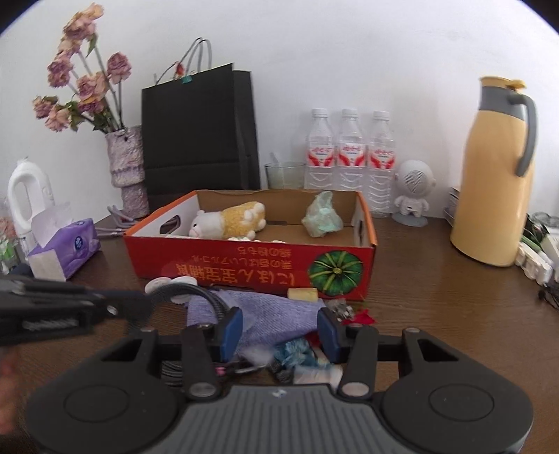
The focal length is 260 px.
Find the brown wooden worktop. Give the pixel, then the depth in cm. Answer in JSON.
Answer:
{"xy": [436, 296], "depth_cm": 27.6}

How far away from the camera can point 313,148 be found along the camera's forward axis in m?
0.479

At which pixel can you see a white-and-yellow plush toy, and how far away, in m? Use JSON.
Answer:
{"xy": [231, 221], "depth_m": 0.396}

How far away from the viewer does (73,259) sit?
1.148 feet

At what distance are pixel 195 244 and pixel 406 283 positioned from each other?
26.5cm

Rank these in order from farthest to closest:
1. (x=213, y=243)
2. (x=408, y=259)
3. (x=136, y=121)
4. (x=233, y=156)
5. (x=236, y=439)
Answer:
1. (x=136, y=121)
2. (x=233, y=156)
3. (x=408, y=259)
4. (x=213, y=243)
5. (x=236, y=439)

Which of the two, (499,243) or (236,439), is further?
(499,243)

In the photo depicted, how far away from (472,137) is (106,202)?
98.2 cm

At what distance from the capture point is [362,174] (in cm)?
48.6

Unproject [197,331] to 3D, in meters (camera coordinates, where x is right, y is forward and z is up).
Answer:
(-0.030, 0.087, -0.029)

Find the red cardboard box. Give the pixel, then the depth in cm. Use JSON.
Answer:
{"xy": [245, 262], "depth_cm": 28.6}

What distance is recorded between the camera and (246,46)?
0.445 m

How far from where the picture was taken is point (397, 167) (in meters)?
0.486

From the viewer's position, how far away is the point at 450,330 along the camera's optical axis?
0.224 m

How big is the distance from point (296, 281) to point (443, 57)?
0.567 m

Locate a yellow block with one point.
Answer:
[302, 294]

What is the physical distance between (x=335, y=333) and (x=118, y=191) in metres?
0.818

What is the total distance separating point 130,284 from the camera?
0.330m

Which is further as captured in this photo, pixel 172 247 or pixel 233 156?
pixel 233 156

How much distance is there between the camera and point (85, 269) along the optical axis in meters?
0.370

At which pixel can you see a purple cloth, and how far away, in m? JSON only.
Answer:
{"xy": [262, 314], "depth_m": 0.223}

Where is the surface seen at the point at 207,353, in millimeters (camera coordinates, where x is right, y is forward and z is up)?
(-22, 72, -31)
